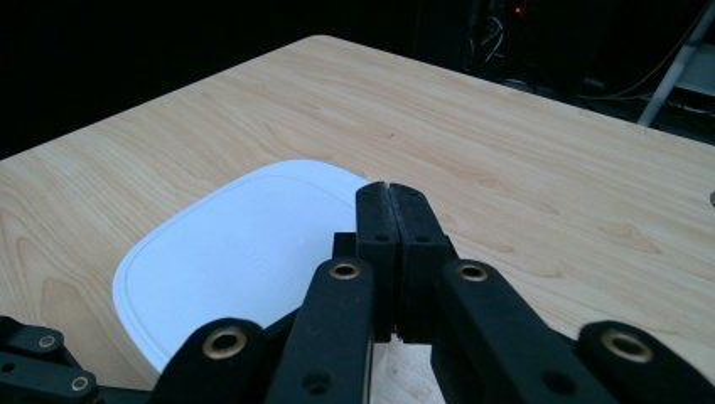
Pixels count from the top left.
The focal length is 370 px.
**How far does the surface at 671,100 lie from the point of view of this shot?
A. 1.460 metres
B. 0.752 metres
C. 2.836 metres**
A

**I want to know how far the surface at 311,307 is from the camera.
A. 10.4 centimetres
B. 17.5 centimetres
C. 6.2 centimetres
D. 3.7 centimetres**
C

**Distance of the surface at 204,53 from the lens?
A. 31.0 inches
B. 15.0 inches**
A

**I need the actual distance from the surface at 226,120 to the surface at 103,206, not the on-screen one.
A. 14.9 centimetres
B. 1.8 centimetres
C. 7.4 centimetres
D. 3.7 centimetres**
A

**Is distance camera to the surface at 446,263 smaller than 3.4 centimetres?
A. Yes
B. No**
B

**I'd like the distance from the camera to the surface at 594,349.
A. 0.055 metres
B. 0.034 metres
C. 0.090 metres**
A

